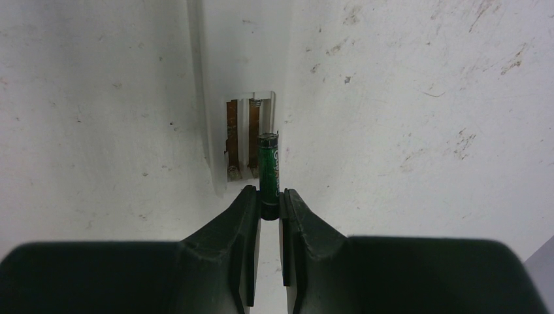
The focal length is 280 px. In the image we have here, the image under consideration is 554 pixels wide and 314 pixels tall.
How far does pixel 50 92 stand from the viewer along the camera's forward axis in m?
0.116

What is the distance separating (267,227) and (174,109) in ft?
0.386

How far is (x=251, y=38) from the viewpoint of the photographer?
10.7cm

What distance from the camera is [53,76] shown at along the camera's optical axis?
0.113m

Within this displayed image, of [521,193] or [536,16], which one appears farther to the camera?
[521,193]

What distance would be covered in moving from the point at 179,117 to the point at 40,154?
6.5cm

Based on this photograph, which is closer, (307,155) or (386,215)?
(307,155)

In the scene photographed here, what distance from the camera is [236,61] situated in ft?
0.364

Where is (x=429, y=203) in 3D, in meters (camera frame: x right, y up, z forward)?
(0.149, -0.045, 0.271)

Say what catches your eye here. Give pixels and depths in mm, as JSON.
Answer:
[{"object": "remote control", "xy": [242, 59], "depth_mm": 111}, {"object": "dark green battery", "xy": [268, 163], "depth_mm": 129}]

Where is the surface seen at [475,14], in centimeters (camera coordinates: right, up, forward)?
(11.3, 8.0, 15.7)

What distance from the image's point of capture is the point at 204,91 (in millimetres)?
126

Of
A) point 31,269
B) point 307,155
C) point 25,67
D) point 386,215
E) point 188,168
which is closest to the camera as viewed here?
point 31,269

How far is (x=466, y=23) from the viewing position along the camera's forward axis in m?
0.159

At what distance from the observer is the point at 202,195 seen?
175mm

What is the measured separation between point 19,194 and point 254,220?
0.119 meters

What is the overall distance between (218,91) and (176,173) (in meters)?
0.065

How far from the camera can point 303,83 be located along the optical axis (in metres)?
0.150
